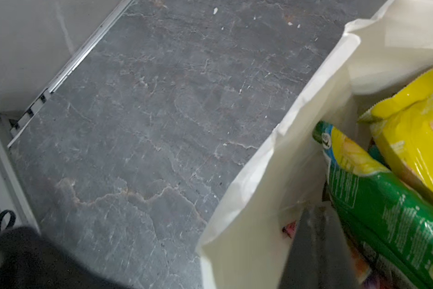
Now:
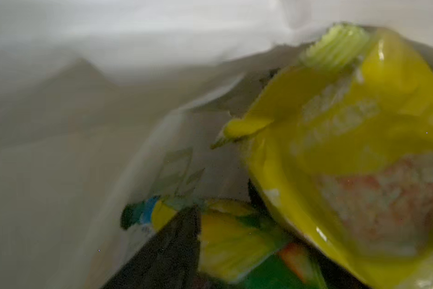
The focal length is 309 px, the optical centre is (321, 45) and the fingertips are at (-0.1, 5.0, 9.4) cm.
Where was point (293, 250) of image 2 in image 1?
[400, 179]
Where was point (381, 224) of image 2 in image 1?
out of view
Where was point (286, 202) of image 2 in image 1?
[406, 147]
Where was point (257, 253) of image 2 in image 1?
[383, 172]
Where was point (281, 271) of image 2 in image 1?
[395, 184]
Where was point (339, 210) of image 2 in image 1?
out of view
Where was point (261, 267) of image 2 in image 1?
[385, 173]
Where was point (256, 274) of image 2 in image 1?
[382, 175]
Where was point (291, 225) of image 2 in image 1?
[404, 165]
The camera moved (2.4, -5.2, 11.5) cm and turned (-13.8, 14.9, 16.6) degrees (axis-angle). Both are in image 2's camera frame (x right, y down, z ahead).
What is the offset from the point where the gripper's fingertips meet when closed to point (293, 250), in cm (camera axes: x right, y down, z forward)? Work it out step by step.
In image 1: (400, 179)
Lens distortion: small
Corrected for the turn = (400, 179) rotated by (13.8, -14.9, -16.6) degrees = (337, 81)
Shift in y = 81 - 250 = -169 px
Pixels from centre = 81 - 45 = 36 px
Depth = (focal length * move down - pixels from centre * move ahead) / shift = (309 * (-5.2) - 36 * 11.5) / (-169) = (-1606.8 - 414) / (-169) = -2020.8 / (-169) = 12.0 cm
Right of the camera: about -1.1 cm
Down from the camera: about 7.4 cm
Offset = (right, down, depth) - fingertips = (-1.1, 7.4, 12.0) - (-0.1, 5.0, 9.4) = (-1.0, 2.4, 2.6) cm
Between the fingers? no
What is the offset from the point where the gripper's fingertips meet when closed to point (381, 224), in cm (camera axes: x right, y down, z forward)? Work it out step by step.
In image 1: out of view, so can't triangulate
Depth by eye: about 9.0 cm
Right of the camera: about 1.8 cm
Down from the camera: about 4.9 cm
Offset = (right, down, depth) - fingertips = (1.8, 4.9, 9.0) - (-0.1, 5.0, 9.4) = (1.9, -0.1, -0.4) cm
Between the fingers? yes
